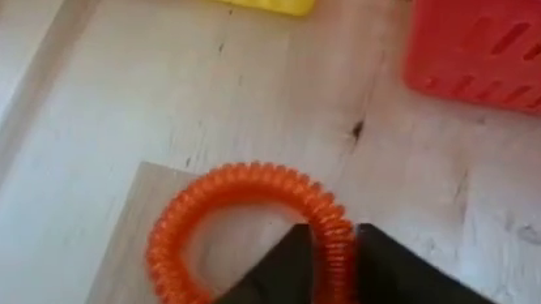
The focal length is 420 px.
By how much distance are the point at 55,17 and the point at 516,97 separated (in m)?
0.120

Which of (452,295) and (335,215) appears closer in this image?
(452,295)

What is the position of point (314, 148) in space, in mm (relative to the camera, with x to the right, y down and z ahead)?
(11, -1, 104)

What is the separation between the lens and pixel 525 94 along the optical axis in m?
0.099

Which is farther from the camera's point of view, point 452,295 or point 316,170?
point 316,170

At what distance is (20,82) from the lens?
11.1 cm

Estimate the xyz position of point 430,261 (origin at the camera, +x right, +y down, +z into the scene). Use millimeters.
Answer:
(37, 25, 95)

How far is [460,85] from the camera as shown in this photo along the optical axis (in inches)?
3.99

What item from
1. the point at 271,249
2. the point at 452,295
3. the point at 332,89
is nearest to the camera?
the point at 452,295

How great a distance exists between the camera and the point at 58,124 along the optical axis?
0.107 meters

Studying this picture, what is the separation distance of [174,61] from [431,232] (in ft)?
0.253

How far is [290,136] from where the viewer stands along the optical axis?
105 mm

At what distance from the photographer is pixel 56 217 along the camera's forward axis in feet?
0.329

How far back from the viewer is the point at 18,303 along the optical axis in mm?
95

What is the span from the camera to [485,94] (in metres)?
0.102

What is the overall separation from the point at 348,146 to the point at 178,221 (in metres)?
0.044

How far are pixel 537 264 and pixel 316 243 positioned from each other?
52 millimetres

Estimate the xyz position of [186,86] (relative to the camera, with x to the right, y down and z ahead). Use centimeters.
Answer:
(-2.1, -1.7, 11.0)

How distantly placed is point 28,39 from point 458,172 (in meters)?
0.115

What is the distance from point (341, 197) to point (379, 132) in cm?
1.9

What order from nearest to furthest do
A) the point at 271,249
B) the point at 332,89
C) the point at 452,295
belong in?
the point at 452,295
the point at 271,249
the point at 332,89

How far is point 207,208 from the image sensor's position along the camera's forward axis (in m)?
0.096
